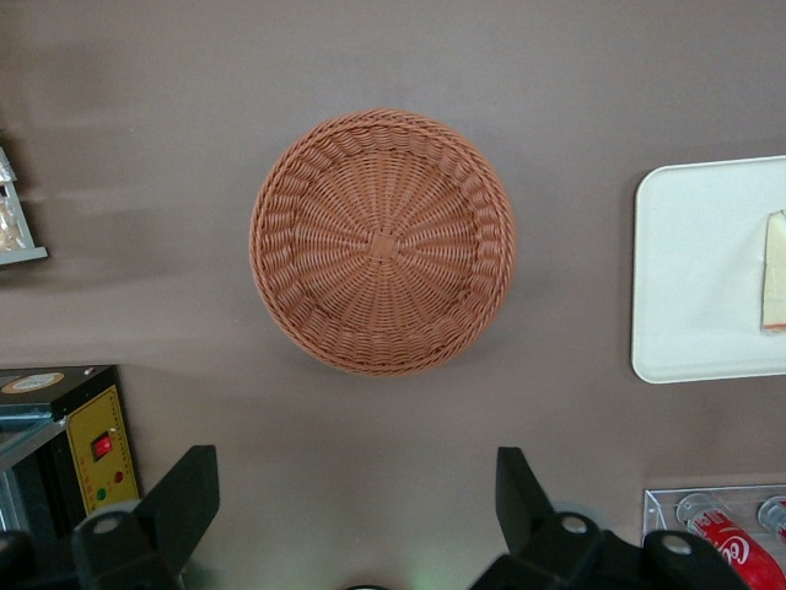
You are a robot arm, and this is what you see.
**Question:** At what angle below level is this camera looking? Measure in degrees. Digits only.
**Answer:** 77

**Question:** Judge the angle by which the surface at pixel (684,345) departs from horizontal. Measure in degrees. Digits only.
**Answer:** 0

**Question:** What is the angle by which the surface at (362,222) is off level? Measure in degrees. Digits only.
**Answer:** 1

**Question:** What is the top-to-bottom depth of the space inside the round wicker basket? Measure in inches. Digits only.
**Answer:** 2

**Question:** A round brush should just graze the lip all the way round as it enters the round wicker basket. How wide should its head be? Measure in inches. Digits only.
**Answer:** 11

